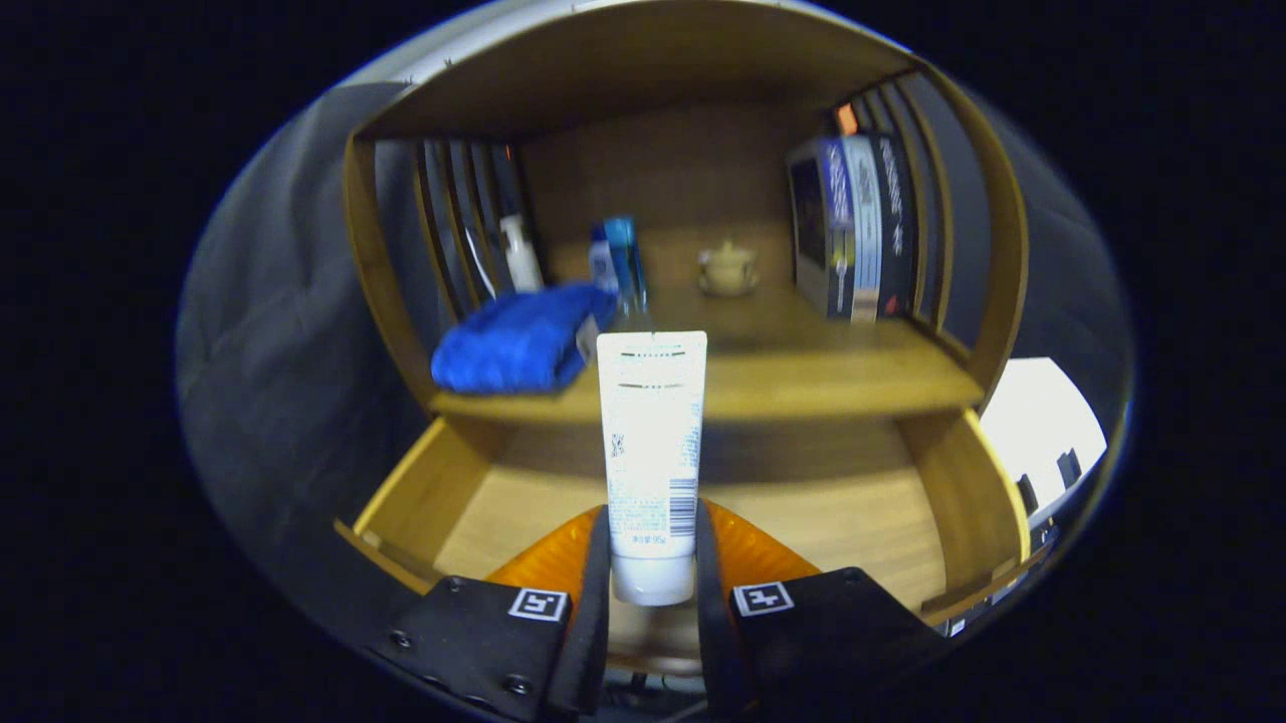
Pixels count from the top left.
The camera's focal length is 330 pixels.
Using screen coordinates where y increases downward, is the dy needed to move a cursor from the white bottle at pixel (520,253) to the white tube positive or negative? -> positive
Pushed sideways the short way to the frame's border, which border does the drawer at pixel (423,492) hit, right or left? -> left
